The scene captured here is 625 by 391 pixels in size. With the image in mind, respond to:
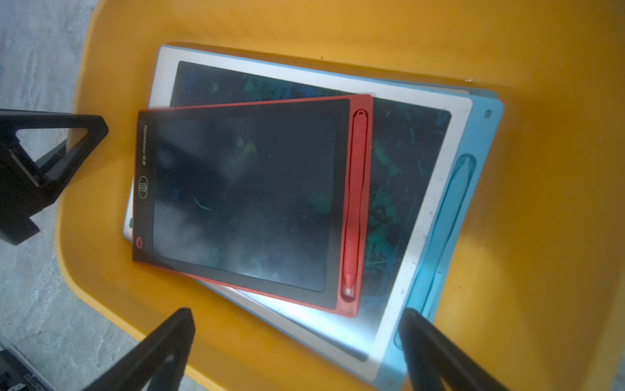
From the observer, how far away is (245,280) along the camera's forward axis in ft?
0.592

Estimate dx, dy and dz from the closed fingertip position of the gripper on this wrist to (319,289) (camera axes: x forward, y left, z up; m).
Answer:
(0.068, -0.014, -0.015)

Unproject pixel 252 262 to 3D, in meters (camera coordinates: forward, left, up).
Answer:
(0.178, 0.039, -0.050)

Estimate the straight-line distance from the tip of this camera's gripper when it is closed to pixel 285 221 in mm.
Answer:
79

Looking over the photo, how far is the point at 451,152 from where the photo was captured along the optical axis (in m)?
0.134

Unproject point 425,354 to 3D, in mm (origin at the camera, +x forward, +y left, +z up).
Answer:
(74, -42, -50)

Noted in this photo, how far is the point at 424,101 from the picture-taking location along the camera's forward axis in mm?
136

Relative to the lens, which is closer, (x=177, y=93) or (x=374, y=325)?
(x=374, y=325)

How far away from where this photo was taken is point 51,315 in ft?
0.990

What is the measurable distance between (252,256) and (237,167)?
0.222 feet

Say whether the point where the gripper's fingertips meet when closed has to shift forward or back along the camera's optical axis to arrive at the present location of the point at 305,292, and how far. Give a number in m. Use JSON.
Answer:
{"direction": "forward", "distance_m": 0.071}

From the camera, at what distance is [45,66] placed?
0.287m

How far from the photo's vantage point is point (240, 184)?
6.93 inches

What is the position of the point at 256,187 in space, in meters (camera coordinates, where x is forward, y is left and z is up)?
(0.172, 0.034, 0.006)

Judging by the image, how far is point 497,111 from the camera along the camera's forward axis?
12.6 cm

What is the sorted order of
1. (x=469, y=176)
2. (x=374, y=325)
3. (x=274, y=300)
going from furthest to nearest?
1. (x=274, y=300)
2. (x=374, y=325)
3. (x=469, y=176)

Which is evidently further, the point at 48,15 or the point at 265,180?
the point at 48,15

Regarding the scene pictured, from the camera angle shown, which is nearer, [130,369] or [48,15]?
[130,369]

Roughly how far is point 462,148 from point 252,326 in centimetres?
20.1

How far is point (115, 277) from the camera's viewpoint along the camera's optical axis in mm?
209

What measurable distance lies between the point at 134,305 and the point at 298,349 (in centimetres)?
14.4

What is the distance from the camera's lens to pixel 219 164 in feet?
0.594

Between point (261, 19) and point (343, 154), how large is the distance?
122 millimetres

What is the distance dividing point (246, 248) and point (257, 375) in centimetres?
8.4

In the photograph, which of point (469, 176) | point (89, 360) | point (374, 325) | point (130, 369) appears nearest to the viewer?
point (130, 369)

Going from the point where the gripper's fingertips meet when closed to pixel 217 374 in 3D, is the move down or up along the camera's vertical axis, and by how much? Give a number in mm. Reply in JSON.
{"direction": "down", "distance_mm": 65}

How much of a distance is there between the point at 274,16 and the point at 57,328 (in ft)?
1.479
